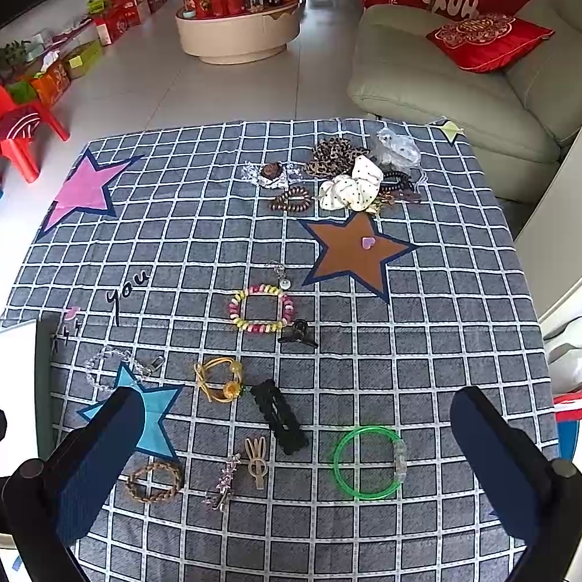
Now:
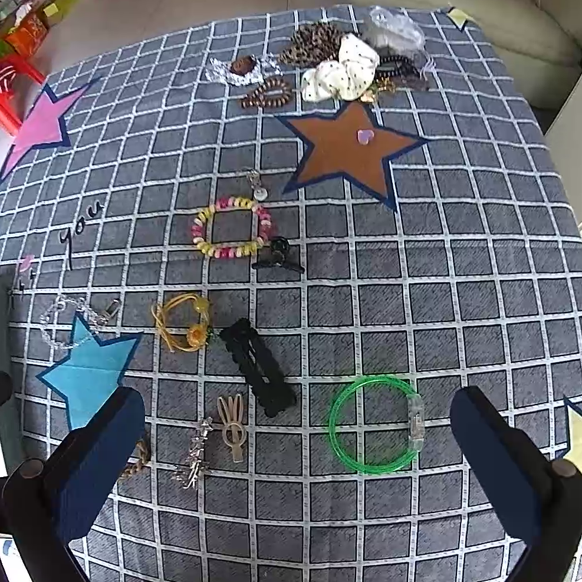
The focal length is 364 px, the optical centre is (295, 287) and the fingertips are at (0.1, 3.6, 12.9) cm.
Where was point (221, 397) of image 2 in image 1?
[248, 439]
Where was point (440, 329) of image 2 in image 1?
[419, 393]
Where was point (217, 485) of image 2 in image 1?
[240, 509]
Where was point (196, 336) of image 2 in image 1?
[231, 391]
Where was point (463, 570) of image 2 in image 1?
out of view
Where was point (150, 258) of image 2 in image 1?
[192, 326]
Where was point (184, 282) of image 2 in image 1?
[221, 348]
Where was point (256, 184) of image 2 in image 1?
[281, 275]
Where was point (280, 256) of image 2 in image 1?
[300, 334]
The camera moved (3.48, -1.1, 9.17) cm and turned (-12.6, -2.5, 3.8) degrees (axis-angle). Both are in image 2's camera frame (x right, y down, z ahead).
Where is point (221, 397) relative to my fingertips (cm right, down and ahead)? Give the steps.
In image 1: (248, 439)
Lens distortion: small
With the camera's turn undone = (248, 439) rotated by (12.6, 2.5, -3.8) degrees = (274, 353)
Parallax in x = 274 − 221 = 53 px
Pixels from centre = 274 − 295 = -21 px
Depth = (focal length × move right − pixels from centre × move ahead) ÷ parallax = (364 × 3.48 − (-21) × 9.17) ÷ 53 = (1266.72 − (-192.57)) ÷ 53 = 1459.29 ÷ 53 = 27.5 cm
Right of the camera ≈ -5.9 cm
Down from the camera ≈ 8.7 cm
From the fingertips = (right, down, depth) − fingertips = (-5.9, 8.7, 27.5) − (0.1, 3.6, 12.9) = (-6.0, 5.1, 14.6) cm
If I closed now, would that point be between the fingertips? no
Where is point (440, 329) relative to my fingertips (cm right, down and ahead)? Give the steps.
In image 1: (419, 393)
Lens distortion: too large to triangulate
Depth ≈ 27.6 cm
Right of the camera ≈ 11.7 cm
Down from the camera ≈ 3.4 cm
From the fingertips = (right, down, depth) − fingertips = (11.7, 3.4, 27.6) − (0.1, 3.6, 12.9) = (11.6, -0.2, 14.7) cm
If I closed now, would that point be between the fingertips? no
